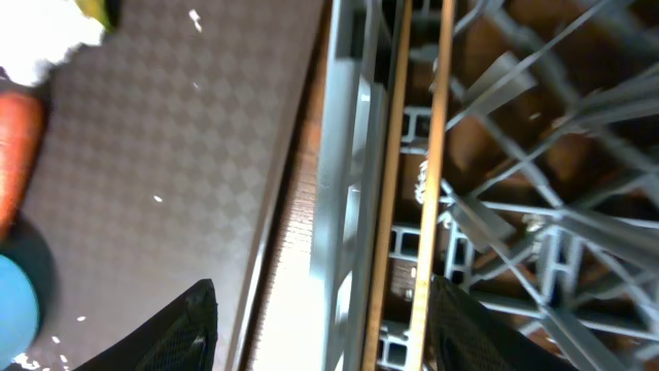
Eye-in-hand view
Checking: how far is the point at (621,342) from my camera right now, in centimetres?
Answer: 17.4 cm
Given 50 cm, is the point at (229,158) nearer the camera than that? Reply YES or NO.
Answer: YES
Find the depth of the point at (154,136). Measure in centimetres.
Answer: 24.3 cm
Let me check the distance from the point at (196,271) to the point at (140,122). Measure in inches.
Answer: 4.6 in
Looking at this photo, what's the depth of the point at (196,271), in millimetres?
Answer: 244 mm
